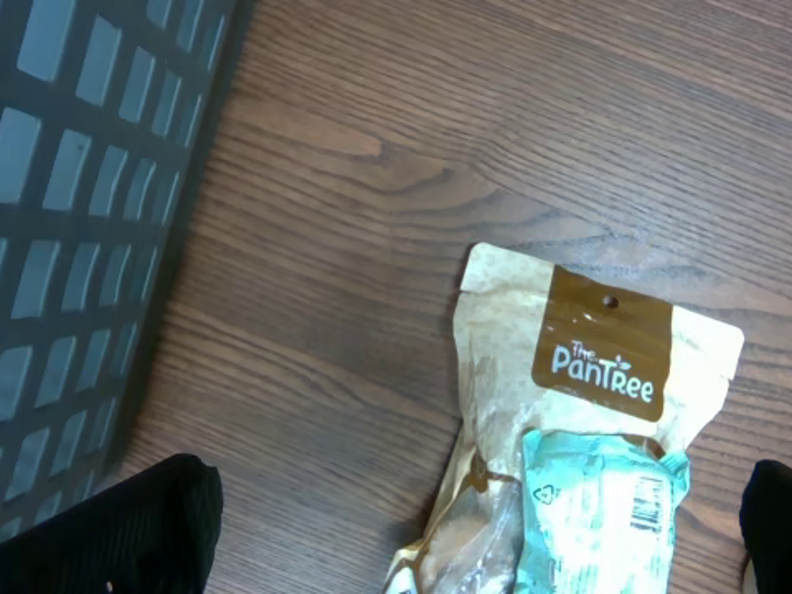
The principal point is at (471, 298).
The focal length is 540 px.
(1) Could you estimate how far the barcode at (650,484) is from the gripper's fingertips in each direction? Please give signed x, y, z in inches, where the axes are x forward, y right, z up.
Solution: (5.6, 3.2, -1.9)
